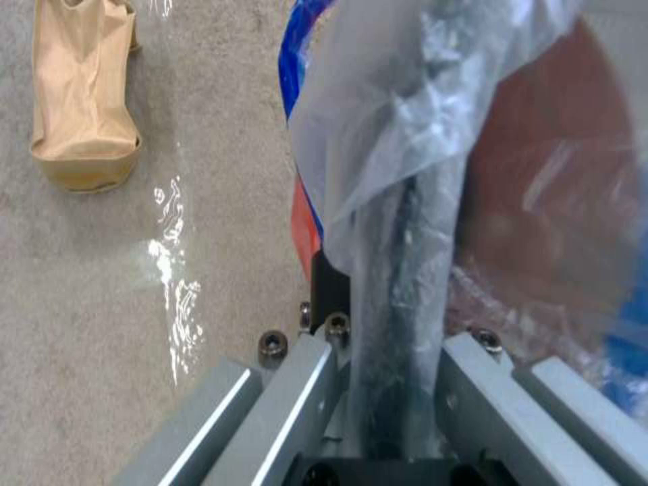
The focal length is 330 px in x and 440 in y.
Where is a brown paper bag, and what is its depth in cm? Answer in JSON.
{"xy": [86, 140], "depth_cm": 30.6}
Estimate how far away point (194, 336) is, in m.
0.391
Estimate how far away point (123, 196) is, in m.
0.380
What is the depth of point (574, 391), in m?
0.075
